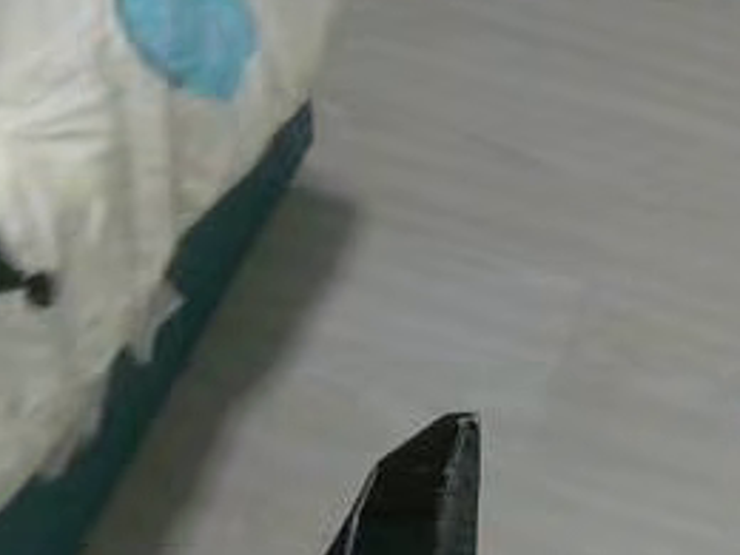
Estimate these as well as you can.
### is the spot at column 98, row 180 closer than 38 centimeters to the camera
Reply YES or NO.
NO.

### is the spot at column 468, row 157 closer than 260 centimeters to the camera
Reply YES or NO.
YES.

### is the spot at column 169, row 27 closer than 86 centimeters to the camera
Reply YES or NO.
YES.

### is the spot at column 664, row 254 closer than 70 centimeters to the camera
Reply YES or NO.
NO.

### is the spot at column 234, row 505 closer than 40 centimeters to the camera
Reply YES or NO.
NO.

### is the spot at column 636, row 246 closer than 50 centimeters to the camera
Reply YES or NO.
NO.

